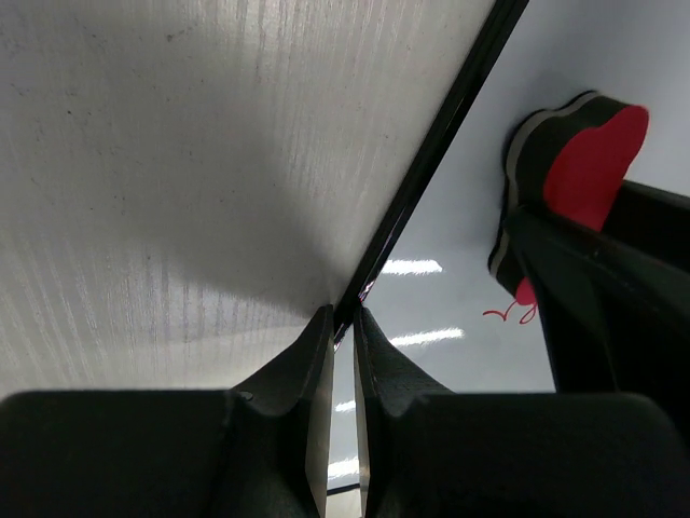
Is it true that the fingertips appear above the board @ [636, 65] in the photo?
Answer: No
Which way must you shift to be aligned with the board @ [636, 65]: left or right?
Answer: Right
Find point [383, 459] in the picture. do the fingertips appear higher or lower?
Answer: Higher
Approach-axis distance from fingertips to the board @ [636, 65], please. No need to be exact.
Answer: 4 centimeters
